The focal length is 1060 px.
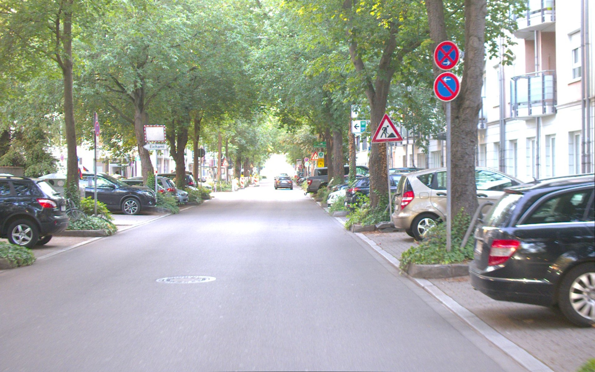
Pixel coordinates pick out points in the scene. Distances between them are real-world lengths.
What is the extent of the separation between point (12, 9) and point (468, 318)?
21686mm

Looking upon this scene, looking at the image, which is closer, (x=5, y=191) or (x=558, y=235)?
(x=558, y=235)

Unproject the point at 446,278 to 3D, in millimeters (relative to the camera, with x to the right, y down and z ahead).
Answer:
(2086, 1314, 14665)

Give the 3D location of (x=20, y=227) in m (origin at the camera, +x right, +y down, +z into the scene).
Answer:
(-6.02, 0.97, 23.29)

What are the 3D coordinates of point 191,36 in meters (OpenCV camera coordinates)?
(-4.05, -5.65, 41.35)

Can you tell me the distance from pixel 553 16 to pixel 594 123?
5.01 meters

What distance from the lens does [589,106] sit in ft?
100

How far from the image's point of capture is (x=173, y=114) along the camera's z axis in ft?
164

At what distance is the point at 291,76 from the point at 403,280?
27496 mm

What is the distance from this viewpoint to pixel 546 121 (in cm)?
3526

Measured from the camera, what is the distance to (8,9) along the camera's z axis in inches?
1159

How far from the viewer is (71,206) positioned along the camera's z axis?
23.7m

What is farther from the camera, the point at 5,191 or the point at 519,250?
the point at 5,191

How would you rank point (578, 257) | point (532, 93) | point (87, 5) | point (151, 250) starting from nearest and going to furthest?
point (578, 257)
point (151, 250)
point (87, 5)
point (532, 93)

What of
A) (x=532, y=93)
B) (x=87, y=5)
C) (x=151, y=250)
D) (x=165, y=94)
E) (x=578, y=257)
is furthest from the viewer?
(x=165, y=94)

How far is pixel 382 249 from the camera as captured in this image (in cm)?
2056

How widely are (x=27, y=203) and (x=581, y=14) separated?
1722 cm

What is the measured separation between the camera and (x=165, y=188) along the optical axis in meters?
44.8

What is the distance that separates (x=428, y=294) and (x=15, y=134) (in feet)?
160

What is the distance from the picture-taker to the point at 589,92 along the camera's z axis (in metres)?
30.5

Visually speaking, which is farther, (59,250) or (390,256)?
(59,250)

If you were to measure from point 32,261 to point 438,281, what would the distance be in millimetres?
7868

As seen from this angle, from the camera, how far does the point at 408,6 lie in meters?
23.1
